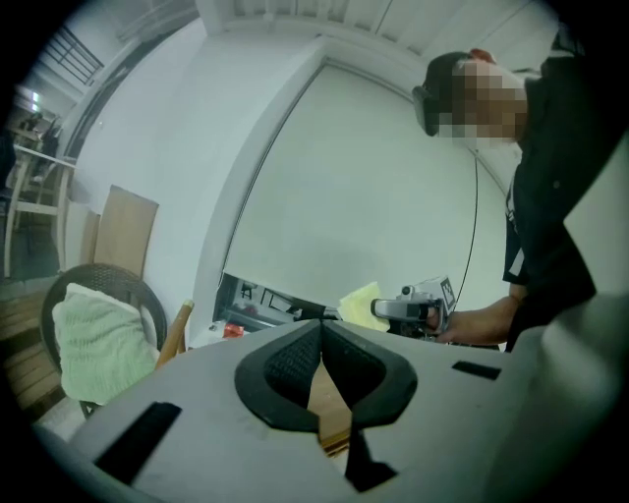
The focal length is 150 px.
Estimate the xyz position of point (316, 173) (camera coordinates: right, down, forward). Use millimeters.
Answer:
(1, -415, 768)

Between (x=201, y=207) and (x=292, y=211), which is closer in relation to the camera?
(x=201, y=207)

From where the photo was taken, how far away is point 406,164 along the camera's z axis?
32.55 inches

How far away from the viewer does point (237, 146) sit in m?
0.521

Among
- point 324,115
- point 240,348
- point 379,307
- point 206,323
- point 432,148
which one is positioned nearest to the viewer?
point 240,348

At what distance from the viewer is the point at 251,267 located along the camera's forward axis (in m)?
0.747

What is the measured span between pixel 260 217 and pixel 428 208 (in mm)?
1057

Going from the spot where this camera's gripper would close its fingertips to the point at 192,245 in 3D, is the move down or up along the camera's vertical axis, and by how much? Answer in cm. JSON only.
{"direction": "up", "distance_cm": 6.8}

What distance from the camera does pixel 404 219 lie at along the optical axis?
2.731 feet

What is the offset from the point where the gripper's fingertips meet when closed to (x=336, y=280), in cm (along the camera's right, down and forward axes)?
(10.0, 12.2, 68.7)

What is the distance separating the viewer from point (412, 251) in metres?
0.846

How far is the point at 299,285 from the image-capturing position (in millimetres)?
776

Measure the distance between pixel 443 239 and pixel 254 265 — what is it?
49.56 inches

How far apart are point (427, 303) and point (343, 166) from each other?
80.6 cm

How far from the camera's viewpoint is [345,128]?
77.7 cm

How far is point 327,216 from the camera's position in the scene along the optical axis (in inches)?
30.74

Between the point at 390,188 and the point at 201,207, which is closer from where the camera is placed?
the point at 201,207

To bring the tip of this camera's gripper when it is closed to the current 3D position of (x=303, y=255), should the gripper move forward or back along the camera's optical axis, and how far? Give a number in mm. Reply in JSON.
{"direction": "forward", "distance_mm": 664}

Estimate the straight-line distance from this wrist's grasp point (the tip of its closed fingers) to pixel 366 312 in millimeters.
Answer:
109

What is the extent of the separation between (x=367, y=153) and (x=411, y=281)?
852mm

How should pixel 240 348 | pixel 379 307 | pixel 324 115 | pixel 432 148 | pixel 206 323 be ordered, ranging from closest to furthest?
pixel 240 348, pixel 379 307, pixel 206 323, pixel 324 115, pixel 432 148

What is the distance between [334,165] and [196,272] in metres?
0.873

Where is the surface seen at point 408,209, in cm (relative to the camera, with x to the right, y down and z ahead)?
(57.5, -24.4, 83.4)

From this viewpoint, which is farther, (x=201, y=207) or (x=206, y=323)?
(x=206, y=323)

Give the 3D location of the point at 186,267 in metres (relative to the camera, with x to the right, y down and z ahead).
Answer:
(-0.559, 0.083, 0.514)

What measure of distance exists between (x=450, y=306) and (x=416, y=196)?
86.7 cm

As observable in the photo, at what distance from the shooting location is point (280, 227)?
0.757 m
